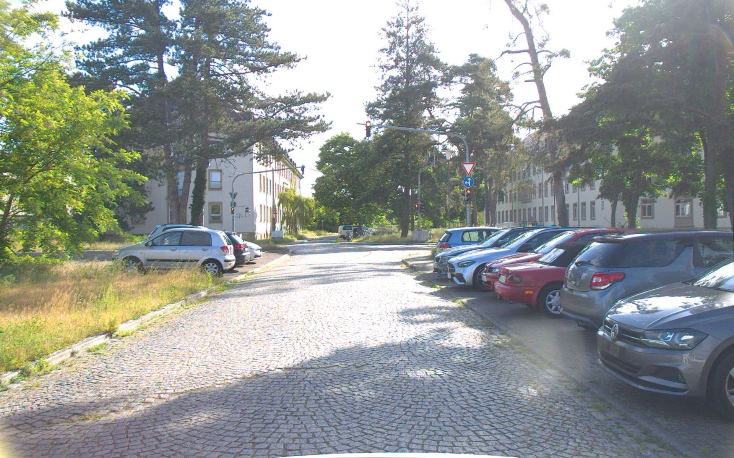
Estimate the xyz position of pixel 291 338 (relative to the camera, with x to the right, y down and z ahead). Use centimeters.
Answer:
(-113, 149, 854)

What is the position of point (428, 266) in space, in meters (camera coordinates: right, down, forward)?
(2.06, 1.47, 22.94)

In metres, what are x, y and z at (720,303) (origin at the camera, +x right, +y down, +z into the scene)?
(2.89, 0.62, 5.14)

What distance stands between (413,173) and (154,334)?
5255cm

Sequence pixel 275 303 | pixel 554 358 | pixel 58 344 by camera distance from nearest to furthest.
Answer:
pixel 554 358 → pixel 58 344 → pixel 275 303

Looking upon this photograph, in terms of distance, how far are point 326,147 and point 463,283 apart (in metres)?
64.9

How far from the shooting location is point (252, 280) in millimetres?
18840

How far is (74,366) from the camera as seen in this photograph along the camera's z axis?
7195 millimetres

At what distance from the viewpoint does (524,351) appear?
8.03 meters

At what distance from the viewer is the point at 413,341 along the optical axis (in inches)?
331

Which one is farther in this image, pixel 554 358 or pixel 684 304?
pixel 554 358

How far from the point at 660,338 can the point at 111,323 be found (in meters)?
7.76

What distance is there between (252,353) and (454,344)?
2651 millimetres

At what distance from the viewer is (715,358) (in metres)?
4.93

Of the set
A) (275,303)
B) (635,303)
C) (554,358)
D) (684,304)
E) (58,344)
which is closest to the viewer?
(684,304)

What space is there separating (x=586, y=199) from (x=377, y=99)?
30.3 m

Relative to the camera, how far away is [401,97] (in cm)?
6171

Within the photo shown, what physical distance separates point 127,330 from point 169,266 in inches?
259

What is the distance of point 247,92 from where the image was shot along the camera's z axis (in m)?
37.8

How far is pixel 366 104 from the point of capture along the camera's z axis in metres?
65.6

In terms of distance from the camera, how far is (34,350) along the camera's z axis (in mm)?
7340

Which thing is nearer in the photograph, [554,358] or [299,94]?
[554,358]

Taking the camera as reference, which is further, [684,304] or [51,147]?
[51,147]
